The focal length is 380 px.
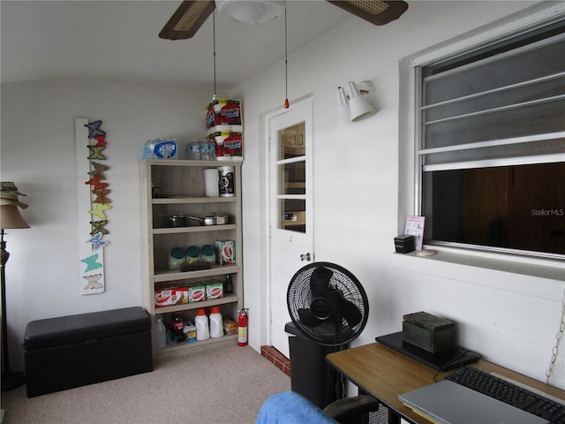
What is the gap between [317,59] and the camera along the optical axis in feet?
8.38

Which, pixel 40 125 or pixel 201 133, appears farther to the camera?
pixel 201 133

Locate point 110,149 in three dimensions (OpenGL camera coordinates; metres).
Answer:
(-1.54, 0.56, -3.40)

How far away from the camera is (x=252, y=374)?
10.1 ft

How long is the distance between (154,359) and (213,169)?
179 cm

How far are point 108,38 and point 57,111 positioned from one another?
1.15m

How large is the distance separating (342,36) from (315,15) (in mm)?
226

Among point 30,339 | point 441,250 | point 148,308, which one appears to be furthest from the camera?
point 148,308

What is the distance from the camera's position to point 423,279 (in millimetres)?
1847

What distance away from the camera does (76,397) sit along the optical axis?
2.77m

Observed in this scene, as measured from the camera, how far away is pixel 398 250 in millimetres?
1948

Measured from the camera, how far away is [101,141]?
3357mm

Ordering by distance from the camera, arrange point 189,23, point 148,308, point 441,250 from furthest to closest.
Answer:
point 148,308, point 441,250, point 189,23

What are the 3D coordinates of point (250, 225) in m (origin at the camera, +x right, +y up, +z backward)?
(-0.30, -0.13, -3.56)

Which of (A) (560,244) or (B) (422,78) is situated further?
(B) (422,78)

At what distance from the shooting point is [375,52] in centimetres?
209

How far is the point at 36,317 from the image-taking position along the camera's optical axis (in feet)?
10.4

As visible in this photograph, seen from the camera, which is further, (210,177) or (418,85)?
(210,177)

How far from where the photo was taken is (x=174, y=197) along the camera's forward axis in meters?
3.53

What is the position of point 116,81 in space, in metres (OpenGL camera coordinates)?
(-1.48, 1.17, -3.41)

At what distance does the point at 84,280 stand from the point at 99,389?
93 cm

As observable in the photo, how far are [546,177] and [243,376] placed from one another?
98.6 inches

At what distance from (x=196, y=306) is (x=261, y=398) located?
1.14m
